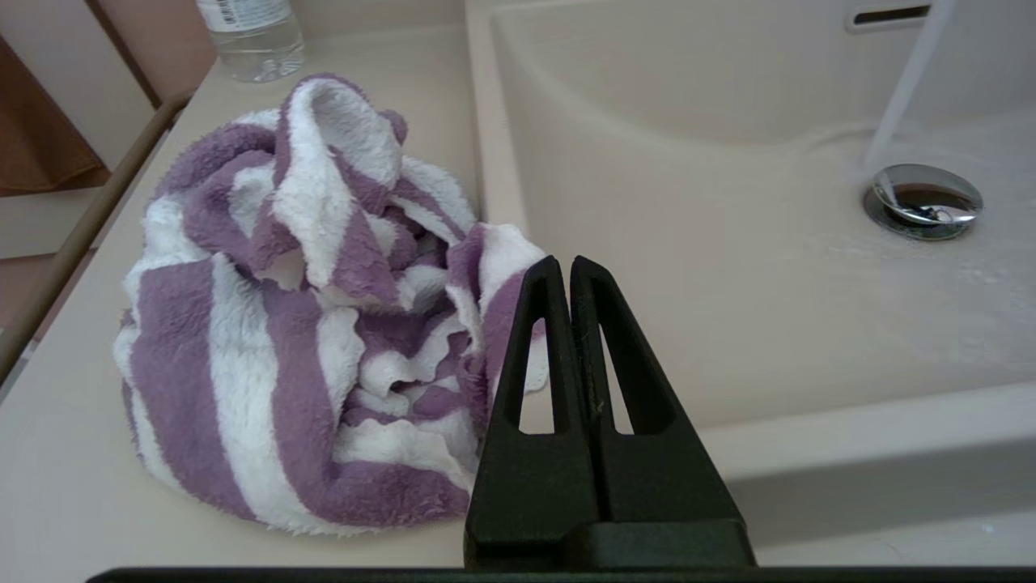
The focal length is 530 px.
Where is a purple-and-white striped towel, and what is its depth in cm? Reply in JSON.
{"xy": [307, 308], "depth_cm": 20.3}
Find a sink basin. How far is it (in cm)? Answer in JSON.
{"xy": [728, 267], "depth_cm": 32.2}
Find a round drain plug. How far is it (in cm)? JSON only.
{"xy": [923, 198], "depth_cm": 34.3}
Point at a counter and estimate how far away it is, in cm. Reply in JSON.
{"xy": [65, 486], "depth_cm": 19.7}
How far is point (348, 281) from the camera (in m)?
0.164
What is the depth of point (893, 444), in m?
0.132
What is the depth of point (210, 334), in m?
0.200
